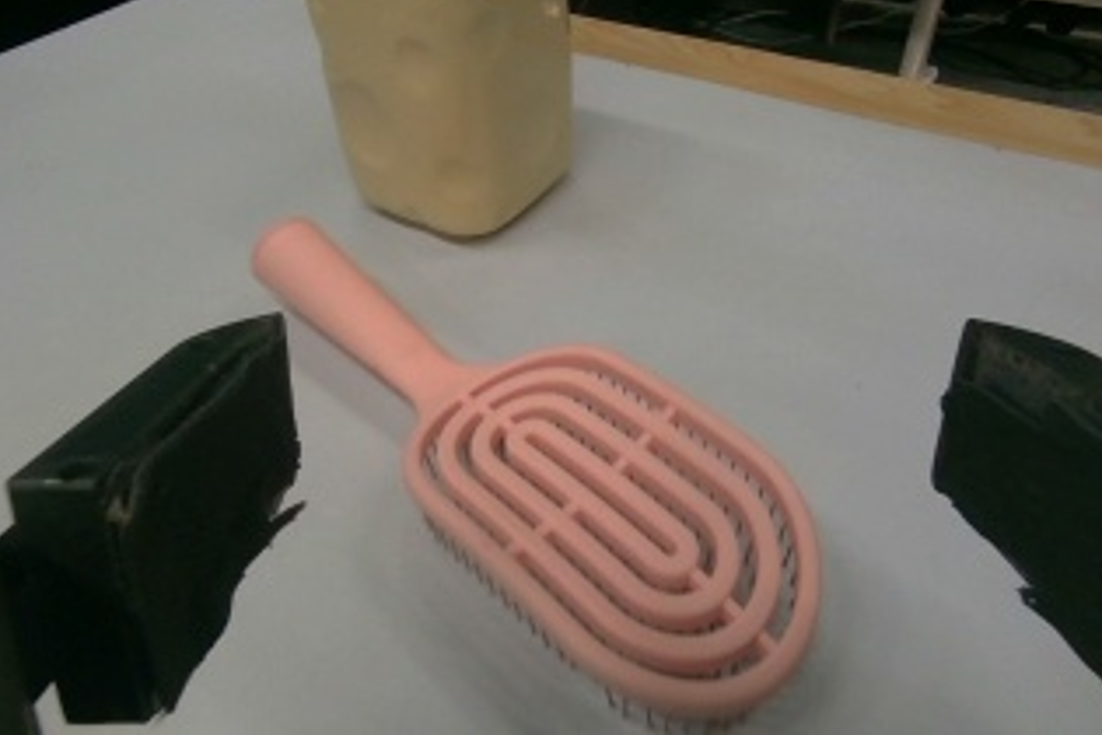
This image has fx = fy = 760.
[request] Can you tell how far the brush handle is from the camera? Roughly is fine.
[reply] 27 cm, roughly.
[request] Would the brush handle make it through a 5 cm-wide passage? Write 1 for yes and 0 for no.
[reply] 1
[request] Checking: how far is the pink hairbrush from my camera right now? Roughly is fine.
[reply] I'd estimate 19 cm.
